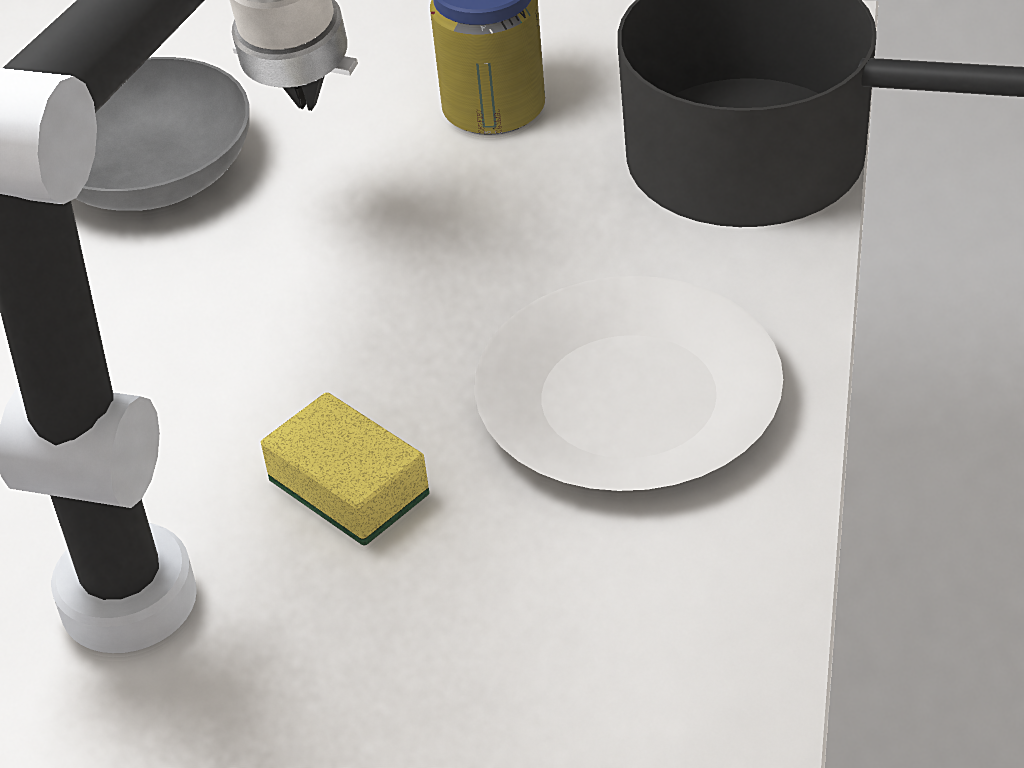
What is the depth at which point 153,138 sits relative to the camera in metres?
1.747

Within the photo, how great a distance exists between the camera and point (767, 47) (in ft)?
5.650

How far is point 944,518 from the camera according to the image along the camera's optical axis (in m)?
2.373

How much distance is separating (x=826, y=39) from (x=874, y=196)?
3.728ft

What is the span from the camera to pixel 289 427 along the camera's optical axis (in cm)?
143.4

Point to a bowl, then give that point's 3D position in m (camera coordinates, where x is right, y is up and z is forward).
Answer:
(166, 135), at (-0.292, 0.210, 1.748)

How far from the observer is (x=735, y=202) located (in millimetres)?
1597

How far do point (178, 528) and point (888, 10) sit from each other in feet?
6.466

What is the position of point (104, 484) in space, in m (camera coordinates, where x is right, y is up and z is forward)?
(-0.245, -0.060, 1.242)

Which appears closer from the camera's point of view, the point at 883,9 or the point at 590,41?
the point at 590,41

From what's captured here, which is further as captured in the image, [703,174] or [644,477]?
[703,174]

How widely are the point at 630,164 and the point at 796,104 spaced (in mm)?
176

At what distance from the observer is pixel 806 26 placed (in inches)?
66.58

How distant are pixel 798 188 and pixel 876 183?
1.258m

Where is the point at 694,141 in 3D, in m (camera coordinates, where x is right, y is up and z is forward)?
(0.138, 0.184, 1.566)

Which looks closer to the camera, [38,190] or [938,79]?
[38,190]

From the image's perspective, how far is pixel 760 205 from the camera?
159.7 centimetres

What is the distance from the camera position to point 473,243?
162.4cm

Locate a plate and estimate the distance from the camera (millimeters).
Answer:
[628, 383], 1492 millimeters
